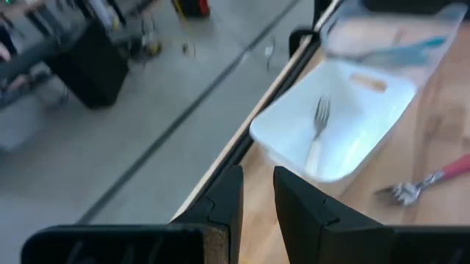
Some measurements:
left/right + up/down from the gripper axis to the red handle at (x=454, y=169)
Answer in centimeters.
right: 26.4cm and down: 8.7cm
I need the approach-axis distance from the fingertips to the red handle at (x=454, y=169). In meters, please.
around 0.169m
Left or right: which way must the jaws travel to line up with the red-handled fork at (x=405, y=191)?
right
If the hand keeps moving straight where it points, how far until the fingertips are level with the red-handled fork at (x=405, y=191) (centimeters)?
around 15.9cm
